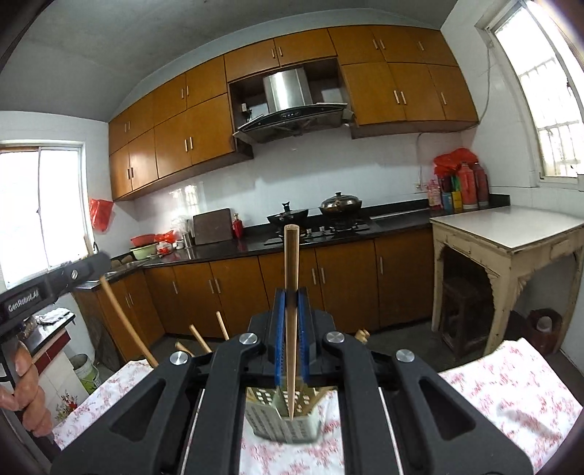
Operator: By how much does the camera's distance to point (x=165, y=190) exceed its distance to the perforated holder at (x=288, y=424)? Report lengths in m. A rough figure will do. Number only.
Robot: 1.9
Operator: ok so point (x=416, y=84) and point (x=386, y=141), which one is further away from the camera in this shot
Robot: point (x=386, y=141)
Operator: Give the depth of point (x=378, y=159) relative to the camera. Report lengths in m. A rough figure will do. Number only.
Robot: 1.7
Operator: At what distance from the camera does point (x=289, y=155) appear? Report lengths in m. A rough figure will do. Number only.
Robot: 1.9
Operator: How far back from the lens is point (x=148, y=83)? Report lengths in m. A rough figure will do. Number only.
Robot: 1.6
